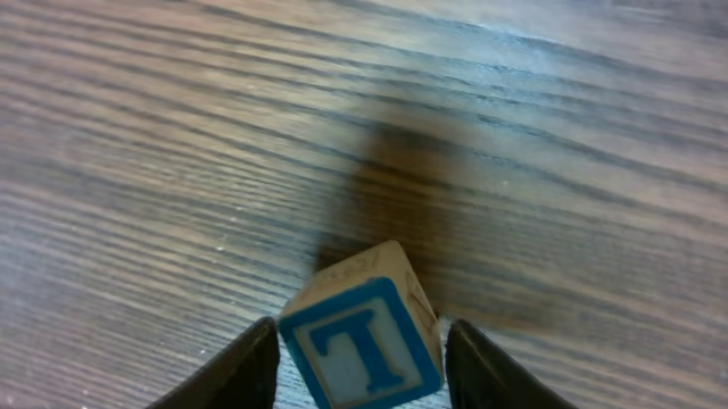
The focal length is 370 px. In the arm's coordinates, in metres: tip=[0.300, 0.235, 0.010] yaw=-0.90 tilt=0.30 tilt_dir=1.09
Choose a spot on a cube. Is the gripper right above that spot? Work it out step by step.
Cube: at (357, 324)
Going straight down, the gripper lands at: (359, 338)
Gap right in the picture ≈ 0.000 m
Gap up in the picture ≈ 0.010 m
Picture right, in the arm's axes = (cos(yaw), sin(yaw)) = (cos(-0.90), sin(-0.90)) = (0.622, -0.783)
Picture up, in the arm's axes = (-sin(yaw), cos(yaw)) = (0.783, 0.622)
Move = gap right × picture right + gap up × picture up = 0.000 × (0.622, -0.783) + 0.010 × (0.783, 0.622) = (0.008, 0.006) m
Goal = tip + move = (0.300, 0.235) + (0.008, 0.006) = (0.308, 0.241) m
Distance to move = √(0.008² + 0.006²) = 0.010 m
Lined up (within 0.02 m)? 0.010 < 0.02, so yes
